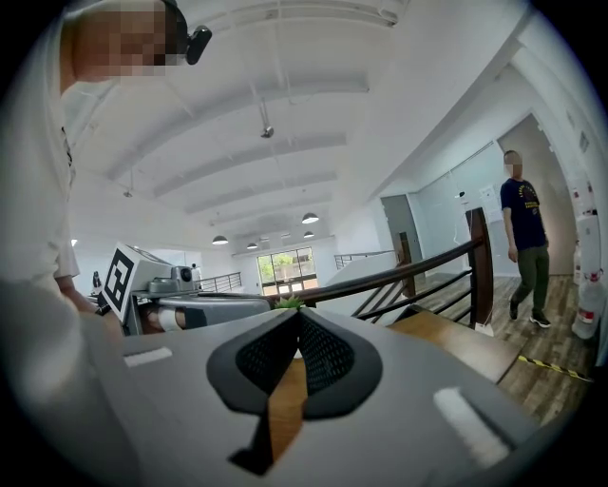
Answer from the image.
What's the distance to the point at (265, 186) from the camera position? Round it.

About 180 inches.

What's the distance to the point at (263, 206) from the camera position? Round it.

About 222 inches.

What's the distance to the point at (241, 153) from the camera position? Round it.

About 121 inches.

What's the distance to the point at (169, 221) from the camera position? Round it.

About 164 inches.

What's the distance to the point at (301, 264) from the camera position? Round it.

About 275 inches.

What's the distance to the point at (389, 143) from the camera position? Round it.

About 70 inches.

